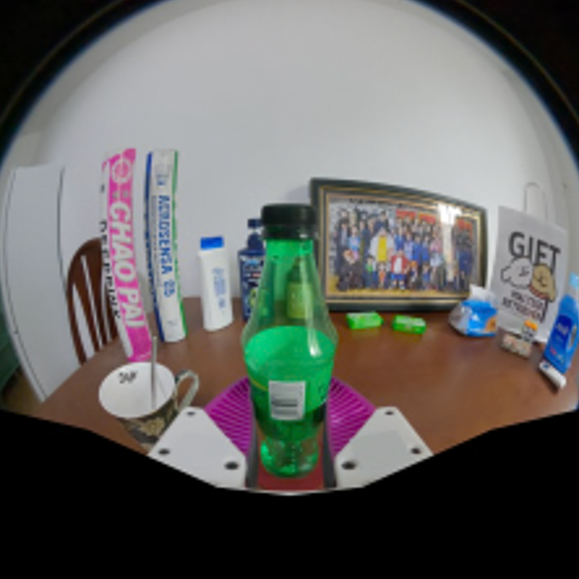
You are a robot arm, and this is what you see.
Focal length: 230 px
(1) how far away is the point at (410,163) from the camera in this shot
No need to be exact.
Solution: 56 cm
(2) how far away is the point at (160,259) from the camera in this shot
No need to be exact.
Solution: 38 cm
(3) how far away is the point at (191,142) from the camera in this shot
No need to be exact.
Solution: 57 cm
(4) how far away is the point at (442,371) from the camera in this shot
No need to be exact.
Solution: 33 cm
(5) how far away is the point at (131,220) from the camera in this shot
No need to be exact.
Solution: 30 cm
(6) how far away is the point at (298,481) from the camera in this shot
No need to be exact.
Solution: 17 cm
